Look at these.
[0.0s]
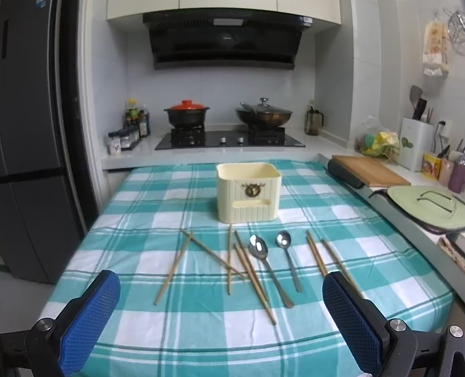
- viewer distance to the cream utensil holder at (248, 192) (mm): 596
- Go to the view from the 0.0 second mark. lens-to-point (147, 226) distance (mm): 604
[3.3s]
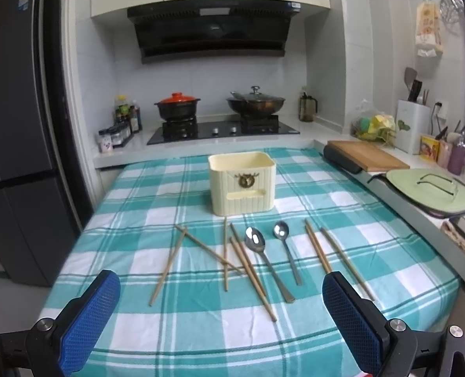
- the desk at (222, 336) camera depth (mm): 302
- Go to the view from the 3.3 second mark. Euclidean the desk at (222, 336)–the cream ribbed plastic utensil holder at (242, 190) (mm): 354
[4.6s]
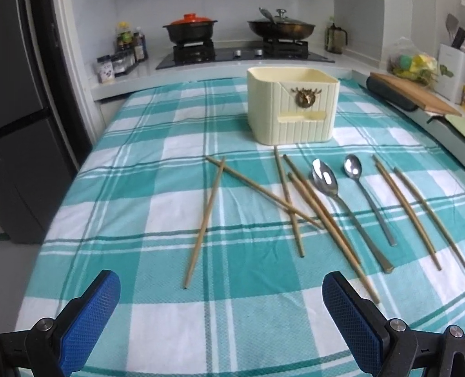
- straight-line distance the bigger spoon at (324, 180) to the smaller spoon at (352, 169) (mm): 69
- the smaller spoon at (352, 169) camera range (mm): 363
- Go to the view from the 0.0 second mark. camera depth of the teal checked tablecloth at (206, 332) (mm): 323
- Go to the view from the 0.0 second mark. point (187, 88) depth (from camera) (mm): 1452
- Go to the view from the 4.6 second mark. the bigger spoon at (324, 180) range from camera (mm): 338
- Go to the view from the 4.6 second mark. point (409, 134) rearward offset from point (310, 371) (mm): 339
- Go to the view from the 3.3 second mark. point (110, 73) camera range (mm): 1179
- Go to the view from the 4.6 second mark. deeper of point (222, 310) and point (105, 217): point (105, 217)
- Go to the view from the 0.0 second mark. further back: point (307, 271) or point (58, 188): point (58, 188)
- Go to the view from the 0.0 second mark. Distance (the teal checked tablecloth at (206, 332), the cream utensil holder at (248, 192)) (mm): 354
